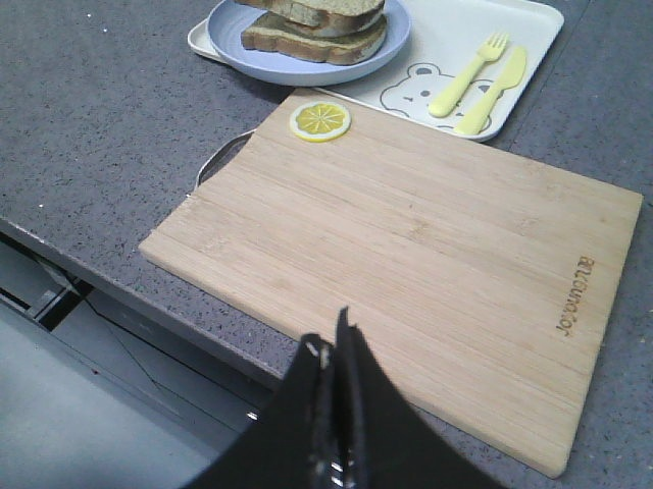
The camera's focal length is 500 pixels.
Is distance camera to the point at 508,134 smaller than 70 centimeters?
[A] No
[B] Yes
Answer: [B] Yes
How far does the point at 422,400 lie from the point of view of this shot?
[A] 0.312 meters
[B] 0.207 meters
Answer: [A] 0.312 meters
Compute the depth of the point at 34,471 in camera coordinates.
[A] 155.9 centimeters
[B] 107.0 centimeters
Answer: [B] 107.0 centimeters
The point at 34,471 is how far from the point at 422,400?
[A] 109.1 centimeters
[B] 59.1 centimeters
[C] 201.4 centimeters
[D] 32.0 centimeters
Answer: [A] 109.1 centimeters
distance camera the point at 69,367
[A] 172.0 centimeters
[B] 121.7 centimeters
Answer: [B] 121.7 centimeters
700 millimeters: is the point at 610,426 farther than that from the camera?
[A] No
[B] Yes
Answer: [A] No
